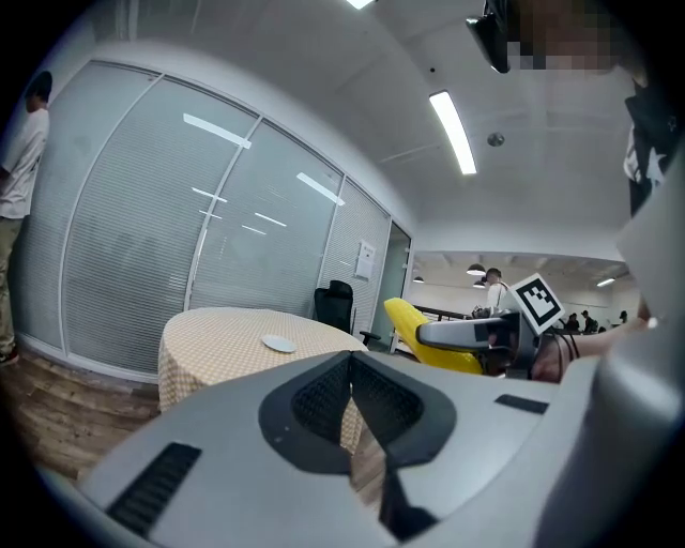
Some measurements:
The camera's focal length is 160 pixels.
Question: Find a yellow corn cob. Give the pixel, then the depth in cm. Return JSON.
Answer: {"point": null, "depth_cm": null}

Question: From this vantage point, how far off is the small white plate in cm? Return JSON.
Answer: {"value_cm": 61.7}

